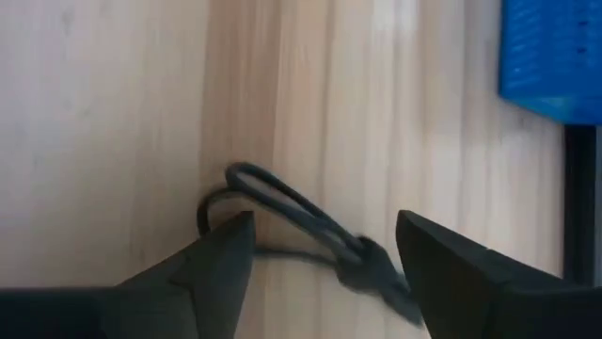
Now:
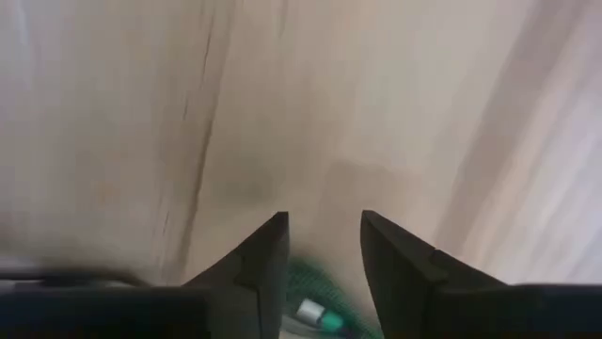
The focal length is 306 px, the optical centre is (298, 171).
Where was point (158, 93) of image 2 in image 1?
out of view
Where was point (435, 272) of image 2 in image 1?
on the gripper
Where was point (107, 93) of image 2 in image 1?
out of view
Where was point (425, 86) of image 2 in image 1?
[87, 138]
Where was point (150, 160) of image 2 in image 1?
out of view
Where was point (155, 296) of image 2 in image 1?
on the gripper
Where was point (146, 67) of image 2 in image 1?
out of view
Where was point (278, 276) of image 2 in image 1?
on the gripper
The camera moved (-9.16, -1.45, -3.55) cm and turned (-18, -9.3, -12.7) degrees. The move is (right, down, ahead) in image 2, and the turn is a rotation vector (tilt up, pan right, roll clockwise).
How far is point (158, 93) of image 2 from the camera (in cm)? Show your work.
In image 1: out of view, so can't triangulate
Depth by eye ≈ 9.5 cm
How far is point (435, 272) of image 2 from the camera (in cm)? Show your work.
In image 1: it moves with the camera, so can't triangulate
Depth by eye ≈ 6.4 cm
